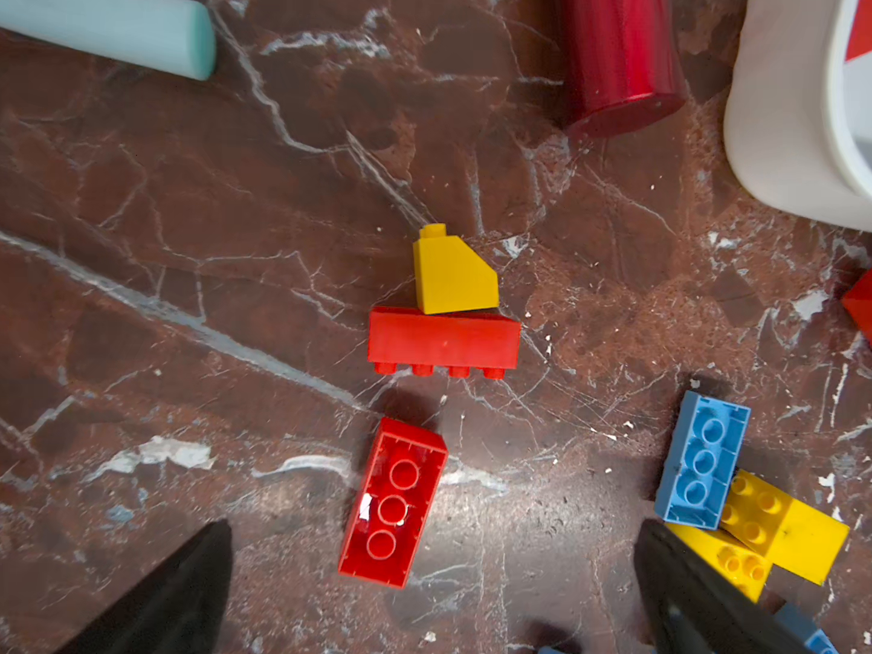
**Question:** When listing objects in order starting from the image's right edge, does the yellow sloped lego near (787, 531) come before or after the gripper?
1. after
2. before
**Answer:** 2. before

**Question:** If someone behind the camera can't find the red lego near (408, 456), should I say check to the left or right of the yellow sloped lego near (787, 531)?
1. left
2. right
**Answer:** 1. left

